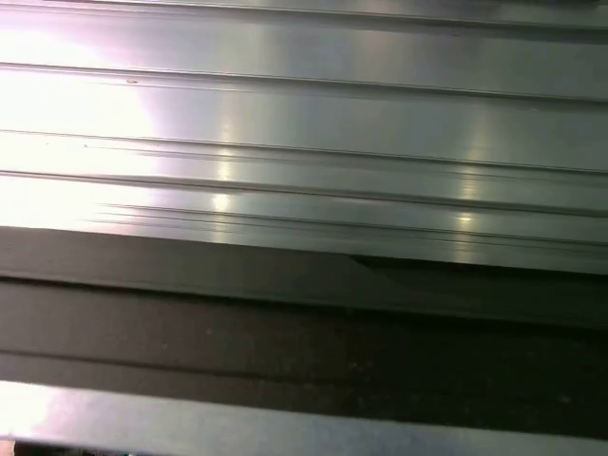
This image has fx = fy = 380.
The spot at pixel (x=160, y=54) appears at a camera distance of 0.214 meters.
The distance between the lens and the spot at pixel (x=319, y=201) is 0.228 meters.
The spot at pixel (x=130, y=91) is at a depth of 0.216 meters.
